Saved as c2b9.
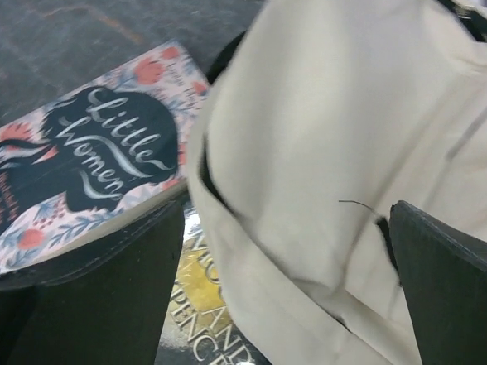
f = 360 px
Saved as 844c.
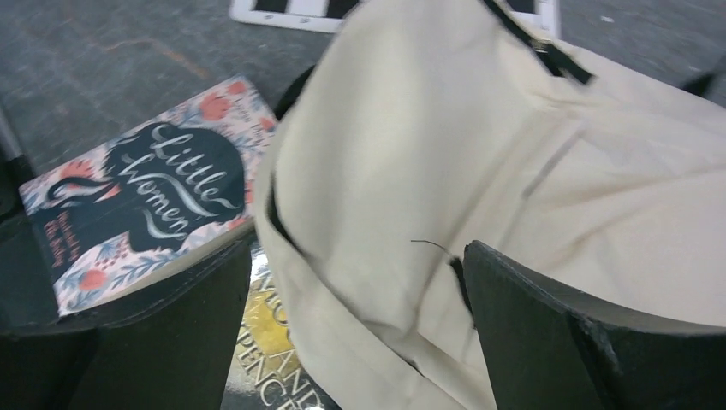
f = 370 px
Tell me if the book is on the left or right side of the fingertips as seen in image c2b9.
Left
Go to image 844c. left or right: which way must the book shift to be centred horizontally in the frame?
Right
